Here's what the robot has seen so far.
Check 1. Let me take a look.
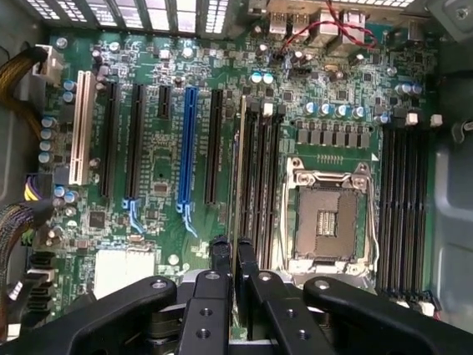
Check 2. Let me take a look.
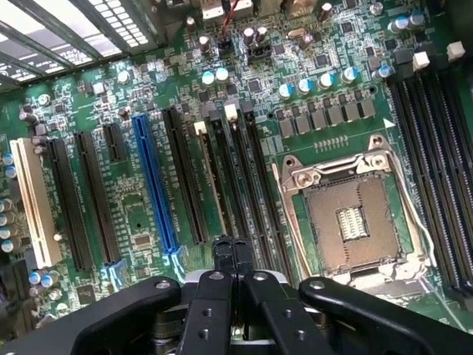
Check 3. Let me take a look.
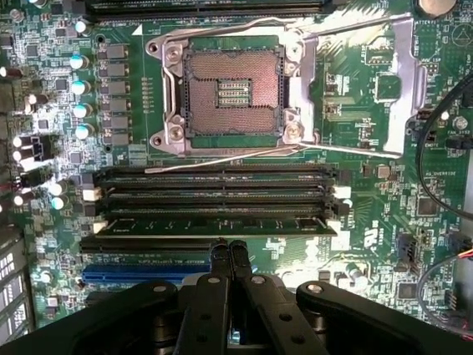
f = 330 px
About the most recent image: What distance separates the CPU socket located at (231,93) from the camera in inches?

The picture puts the CPU socket located at (231,93) at a depth of 7.7 in.

